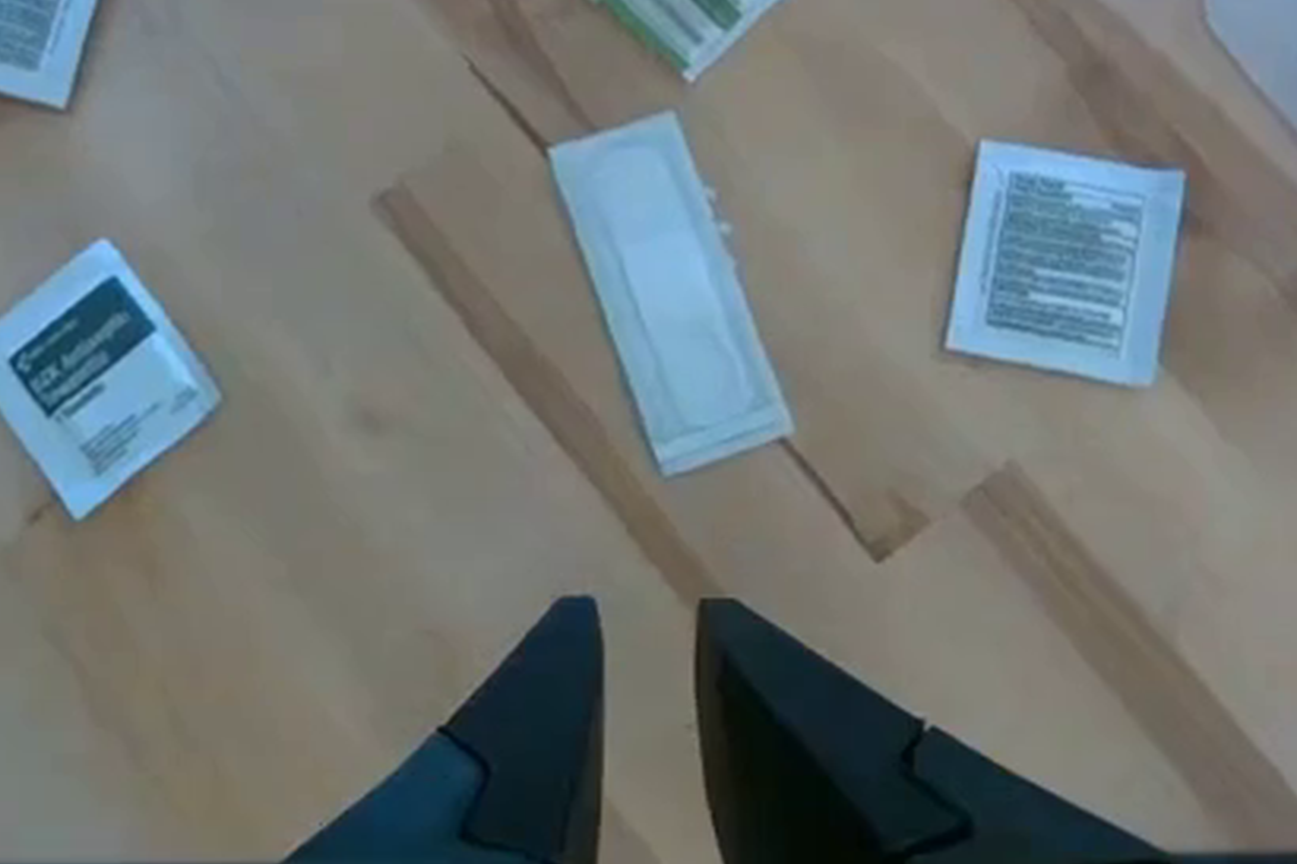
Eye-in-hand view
For my lab report, what is the width of the white strip?
roughly 36 mm
What length does the white strip have?
roughly 90 mm
Does the square packet measure wider than 26 mm across?
yes
